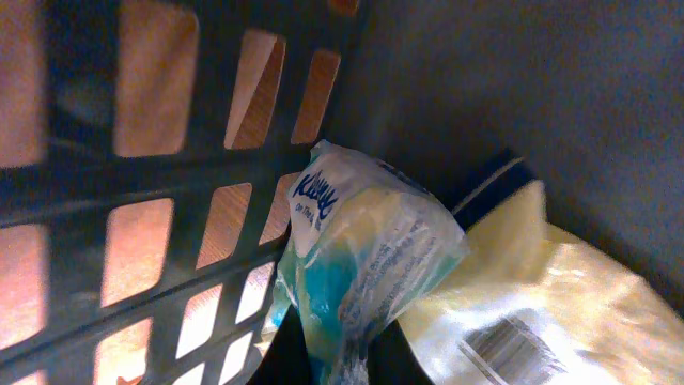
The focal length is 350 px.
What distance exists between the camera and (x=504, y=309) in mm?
86

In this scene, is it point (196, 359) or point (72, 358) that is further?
point (196, 359)

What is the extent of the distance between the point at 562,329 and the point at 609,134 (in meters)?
0.050

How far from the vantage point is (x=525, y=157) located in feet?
0.307

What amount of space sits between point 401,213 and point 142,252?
0.052m

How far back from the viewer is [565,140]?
90mm

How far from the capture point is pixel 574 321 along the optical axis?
83mm

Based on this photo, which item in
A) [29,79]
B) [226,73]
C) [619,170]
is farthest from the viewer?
[619,170]

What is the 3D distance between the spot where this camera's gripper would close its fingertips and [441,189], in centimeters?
4.6

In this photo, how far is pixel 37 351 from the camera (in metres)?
0.063

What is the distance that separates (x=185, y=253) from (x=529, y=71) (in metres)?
0.098

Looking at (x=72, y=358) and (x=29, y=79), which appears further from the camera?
(x=72, y=358)

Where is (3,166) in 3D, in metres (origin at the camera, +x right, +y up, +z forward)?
(-0.044, 0.003, 0.045)

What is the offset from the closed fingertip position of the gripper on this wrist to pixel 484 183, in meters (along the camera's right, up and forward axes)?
(0.040, 0.036, 0.001)

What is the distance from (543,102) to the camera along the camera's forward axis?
3.56 inches

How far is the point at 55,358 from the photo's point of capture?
2.60 inches

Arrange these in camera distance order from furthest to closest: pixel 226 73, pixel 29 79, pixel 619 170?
1. pixel 619 170
2. pixel 226 73
3. pixel 29 79

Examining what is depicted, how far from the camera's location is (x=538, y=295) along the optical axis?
0.084 meters

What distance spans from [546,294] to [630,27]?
0.066m

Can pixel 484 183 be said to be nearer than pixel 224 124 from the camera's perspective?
No

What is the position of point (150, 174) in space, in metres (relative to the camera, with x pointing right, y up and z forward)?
(-0.035, 0.003, 0.063)

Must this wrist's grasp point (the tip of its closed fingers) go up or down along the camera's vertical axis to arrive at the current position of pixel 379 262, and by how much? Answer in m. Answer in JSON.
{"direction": "up", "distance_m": 0.021}

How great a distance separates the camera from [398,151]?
0.106 m

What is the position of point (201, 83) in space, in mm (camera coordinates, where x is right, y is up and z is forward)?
(-26, 20, 62)

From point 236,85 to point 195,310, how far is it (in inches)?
2.42

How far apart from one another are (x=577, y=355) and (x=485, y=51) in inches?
3.17

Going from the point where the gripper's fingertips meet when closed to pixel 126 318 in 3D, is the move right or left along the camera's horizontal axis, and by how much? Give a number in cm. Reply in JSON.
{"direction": "left", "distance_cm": 4.6}
